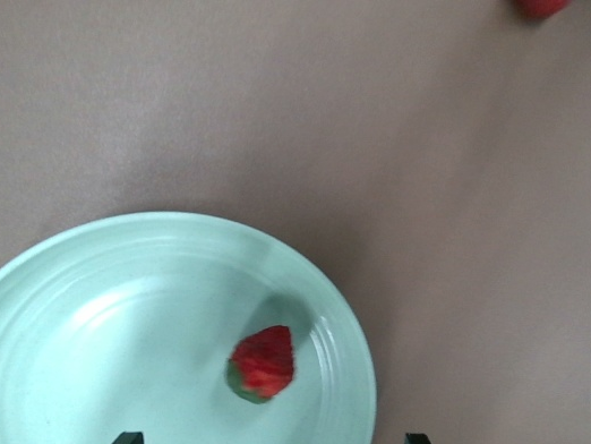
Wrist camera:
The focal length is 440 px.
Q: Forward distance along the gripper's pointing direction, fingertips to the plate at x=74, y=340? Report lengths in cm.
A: 4.1 cm
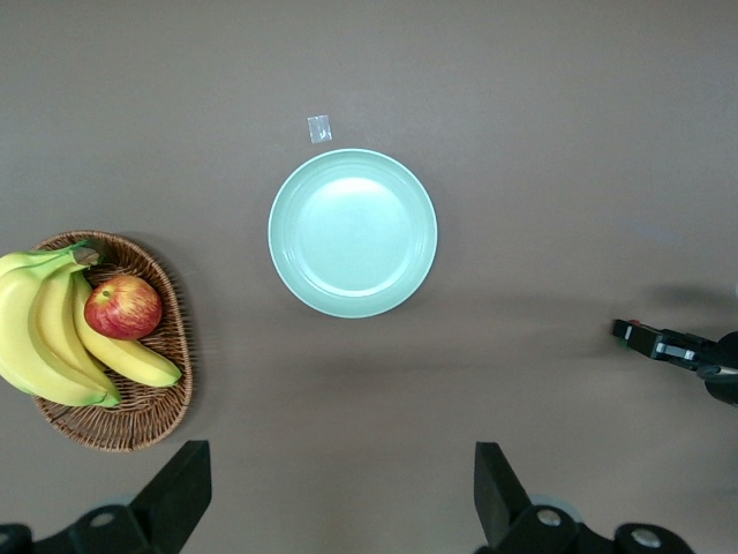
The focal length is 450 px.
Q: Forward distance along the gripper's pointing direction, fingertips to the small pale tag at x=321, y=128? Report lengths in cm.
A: 38.2 cm
